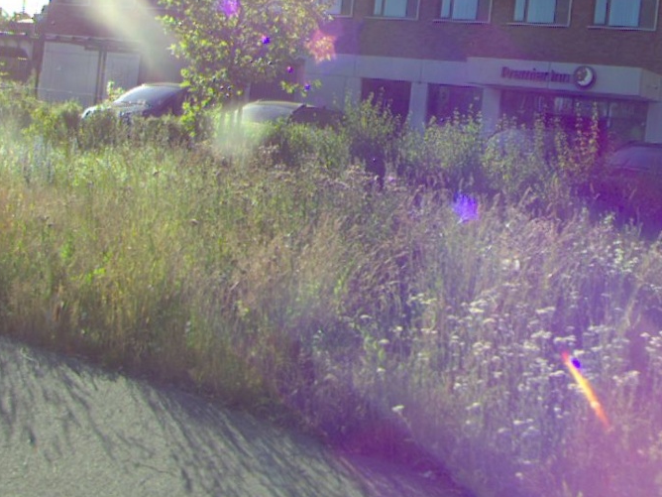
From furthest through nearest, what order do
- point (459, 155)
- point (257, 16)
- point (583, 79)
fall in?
point (583, 79) → point (257, 16) → point (459, 155)

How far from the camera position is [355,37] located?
41.2m

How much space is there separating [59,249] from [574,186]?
7441mm

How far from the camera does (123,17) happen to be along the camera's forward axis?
1919 inches

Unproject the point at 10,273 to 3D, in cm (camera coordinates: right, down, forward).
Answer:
(-219, 15, 680)

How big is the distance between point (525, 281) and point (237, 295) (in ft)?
6.25

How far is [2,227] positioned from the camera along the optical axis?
23.3 ft

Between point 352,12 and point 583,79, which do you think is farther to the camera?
point 352,12

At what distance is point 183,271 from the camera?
5981 mm

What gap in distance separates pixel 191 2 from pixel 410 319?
8789 millimetres

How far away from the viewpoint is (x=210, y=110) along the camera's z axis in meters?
17.6

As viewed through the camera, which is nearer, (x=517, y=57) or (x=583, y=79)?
(x=583, y=79)

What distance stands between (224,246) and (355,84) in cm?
3534

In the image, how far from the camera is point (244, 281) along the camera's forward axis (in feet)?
21.5

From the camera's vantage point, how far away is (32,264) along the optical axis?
7.23 m

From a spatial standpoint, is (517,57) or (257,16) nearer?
(257,16)

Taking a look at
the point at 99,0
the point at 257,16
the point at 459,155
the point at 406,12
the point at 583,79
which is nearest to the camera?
the point at 459,155

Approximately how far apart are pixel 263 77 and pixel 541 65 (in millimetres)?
20328

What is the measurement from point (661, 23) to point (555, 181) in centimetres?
2411

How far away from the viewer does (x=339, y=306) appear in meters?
6.11

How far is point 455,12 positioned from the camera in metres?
39.1

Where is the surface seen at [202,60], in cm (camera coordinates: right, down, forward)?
(-206, -293, 1563)

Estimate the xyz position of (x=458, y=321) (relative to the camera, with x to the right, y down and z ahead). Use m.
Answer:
(0.76, 0.41, 5.86)
